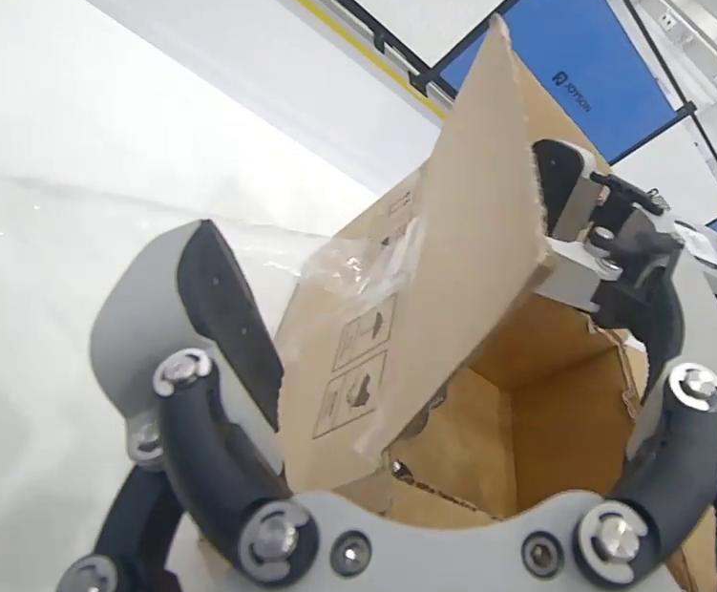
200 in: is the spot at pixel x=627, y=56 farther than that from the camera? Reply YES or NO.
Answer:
NO
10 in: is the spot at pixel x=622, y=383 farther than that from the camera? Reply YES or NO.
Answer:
YES
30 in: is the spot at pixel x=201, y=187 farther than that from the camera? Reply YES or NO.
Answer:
NO
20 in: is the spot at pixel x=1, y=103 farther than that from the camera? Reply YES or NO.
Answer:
NO
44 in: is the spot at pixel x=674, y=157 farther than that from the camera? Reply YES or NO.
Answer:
YES
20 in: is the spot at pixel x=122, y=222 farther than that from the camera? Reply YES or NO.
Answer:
NO
